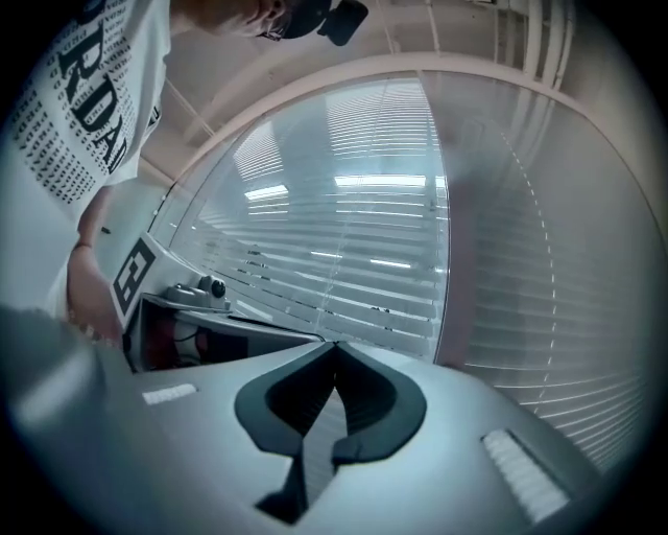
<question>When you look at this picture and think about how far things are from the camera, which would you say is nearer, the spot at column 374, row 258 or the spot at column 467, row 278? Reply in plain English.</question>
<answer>The spot at column 467, row 278 sits closer.</answer>
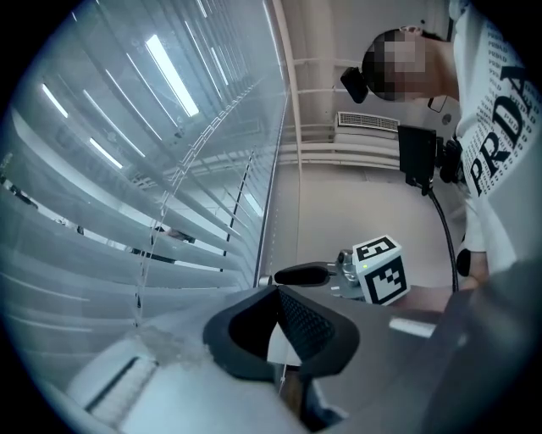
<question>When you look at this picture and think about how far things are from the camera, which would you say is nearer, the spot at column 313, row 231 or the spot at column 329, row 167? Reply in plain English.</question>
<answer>The spot at column 313, row 231 sits closer.</answer>
